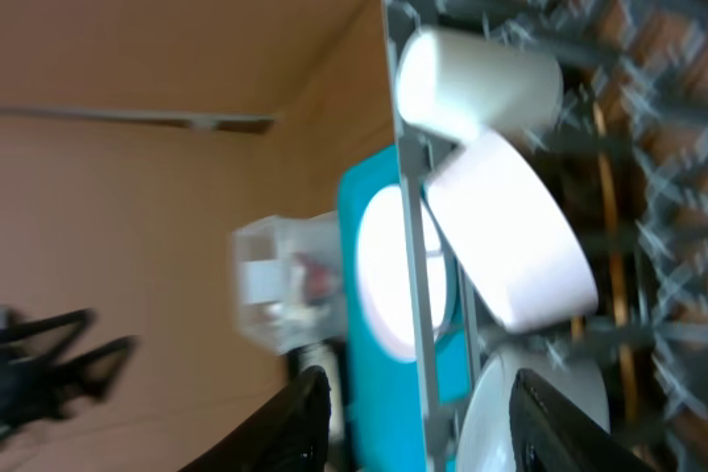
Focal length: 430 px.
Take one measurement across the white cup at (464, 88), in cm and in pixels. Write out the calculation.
Actual size ≈ 10.5 cm
Endpoints: (398, 70), (557, 115)
Apparent size = sqrt((557 - 398)^2 + (115 - 70)^2) = 165 px
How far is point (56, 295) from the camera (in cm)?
87.9
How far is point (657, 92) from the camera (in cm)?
23.4
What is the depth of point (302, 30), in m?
0.611
